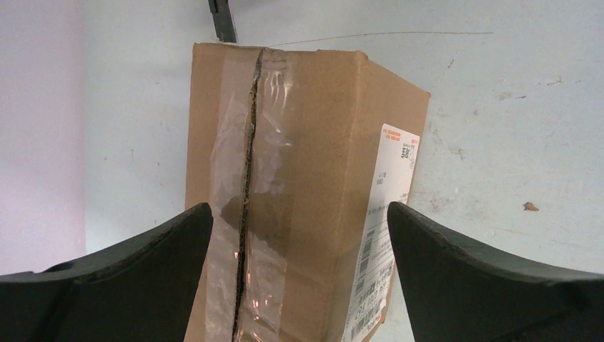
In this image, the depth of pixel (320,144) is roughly 0.12 meters.
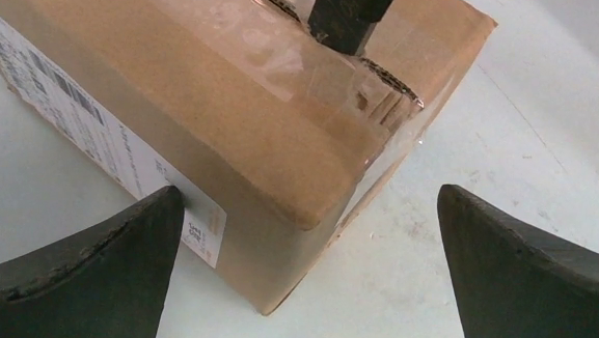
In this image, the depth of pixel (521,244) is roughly 0.09 meters.
